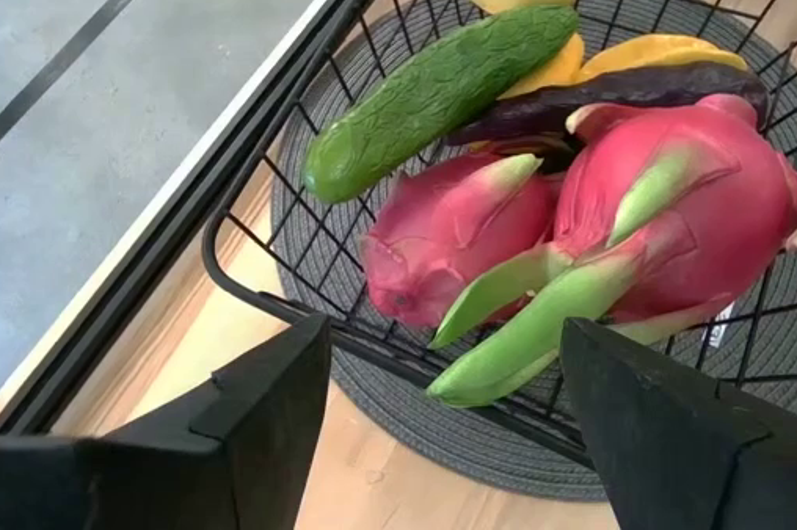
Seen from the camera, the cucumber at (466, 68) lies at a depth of 0.237 m.
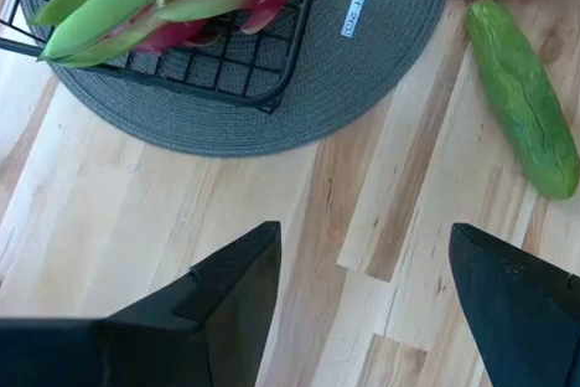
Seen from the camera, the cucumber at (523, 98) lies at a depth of 0.284 m.
